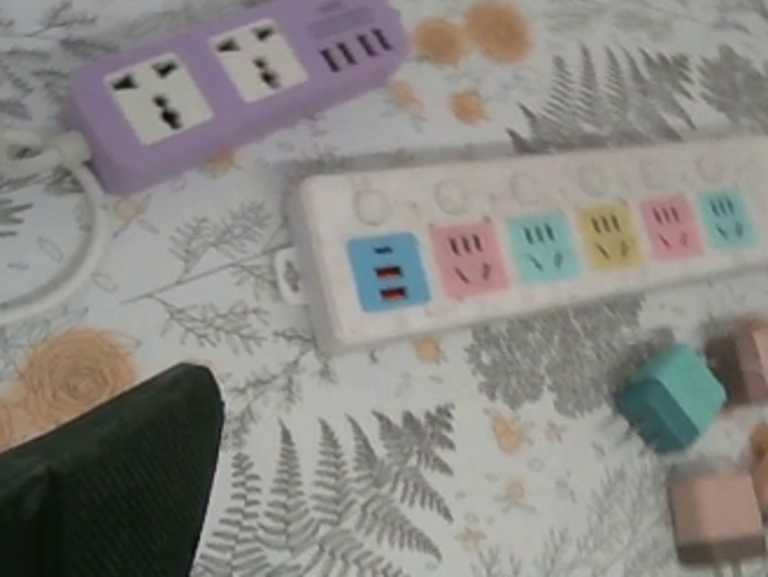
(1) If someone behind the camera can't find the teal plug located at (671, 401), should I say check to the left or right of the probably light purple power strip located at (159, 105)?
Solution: Right
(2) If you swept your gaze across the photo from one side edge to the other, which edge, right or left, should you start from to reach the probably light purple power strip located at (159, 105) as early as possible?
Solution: Left
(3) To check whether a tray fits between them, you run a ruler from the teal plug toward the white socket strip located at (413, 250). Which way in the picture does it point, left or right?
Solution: Left
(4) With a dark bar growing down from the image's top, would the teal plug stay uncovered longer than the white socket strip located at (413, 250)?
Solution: Yes
